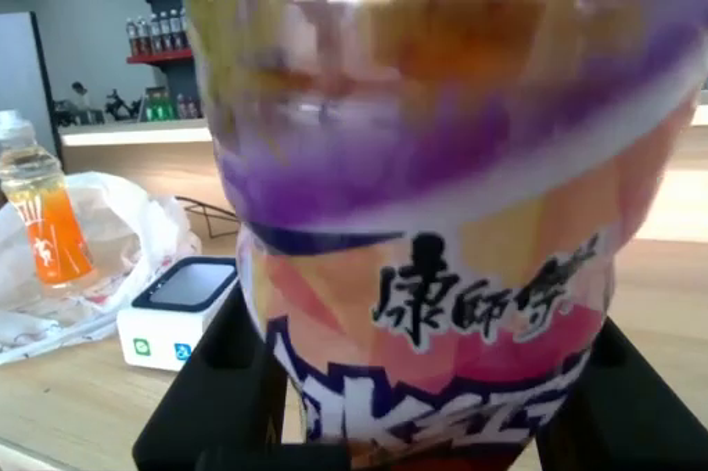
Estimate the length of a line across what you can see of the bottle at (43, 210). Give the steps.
Actual span: about 23.1 cm
Opposite edges: (7, 111), (71, 286)
Apparent span = sqrt((71 - 7)^2 + (286 - 111)^2) = 186 px
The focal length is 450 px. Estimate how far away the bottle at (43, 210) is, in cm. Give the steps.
Depth = focal length * actual span / apparent span = 450 * 23.1 / 186 = 55.9 cm
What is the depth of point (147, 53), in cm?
207.5
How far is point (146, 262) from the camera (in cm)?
54.2
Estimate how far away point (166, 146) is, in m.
0.840
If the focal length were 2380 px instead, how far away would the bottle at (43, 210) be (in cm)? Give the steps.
Depth = focal length * actual span / apparent span = 2380 * 23.1 / 186 = 295.6 cm
